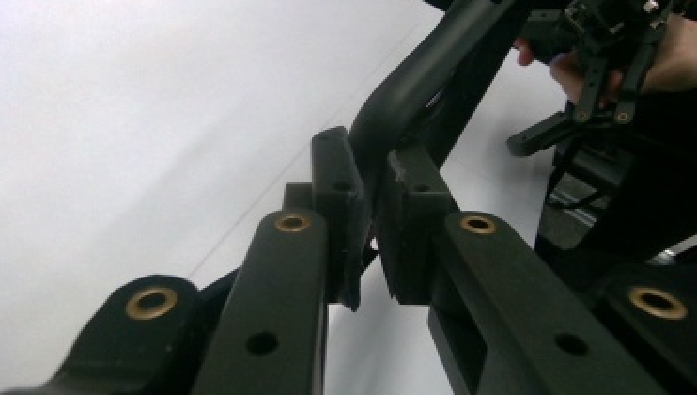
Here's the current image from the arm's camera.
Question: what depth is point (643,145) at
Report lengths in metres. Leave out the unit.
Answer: 0.382

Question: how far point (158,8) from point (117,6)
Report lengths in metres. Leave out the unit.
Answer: 0.035

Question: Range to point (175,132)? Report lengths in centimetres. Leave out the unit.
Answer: 30.1

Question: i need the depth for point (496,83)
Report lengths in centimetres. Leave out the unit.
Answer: 47.6

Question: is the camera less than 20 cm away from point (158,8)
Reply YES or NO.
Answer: NO.

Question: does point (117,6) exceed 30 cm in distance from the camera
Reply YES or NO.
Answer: YES.

